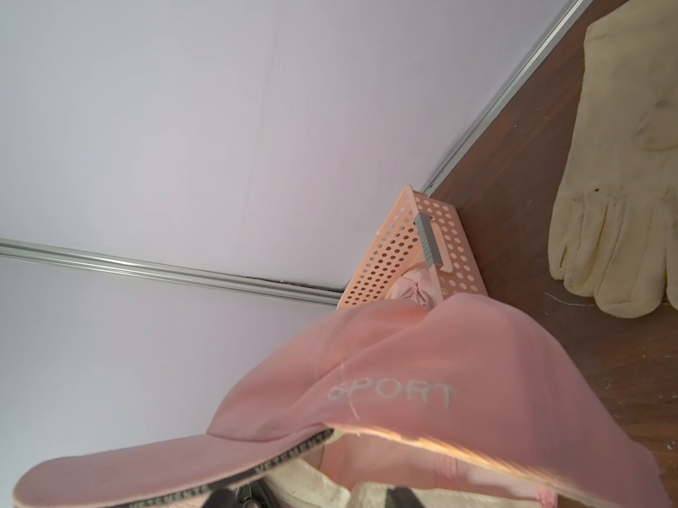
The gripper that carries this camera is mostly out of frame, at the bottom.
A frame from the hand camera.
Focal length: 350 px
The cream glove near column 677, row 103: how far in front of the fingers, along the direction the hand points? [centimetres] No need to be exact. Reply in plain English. Along where the gripper points, the separation between its tips and the cream glove near column 677, row 103 is 22 centimetres.
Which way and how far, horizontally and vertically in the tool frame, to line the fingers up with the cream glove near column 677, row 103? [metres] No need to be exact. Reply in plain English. The sideways and vertical offset from the gripper's axis to the cream glove near column 677, row 103 is 0.27 metres to the right and 0.10 metres up.
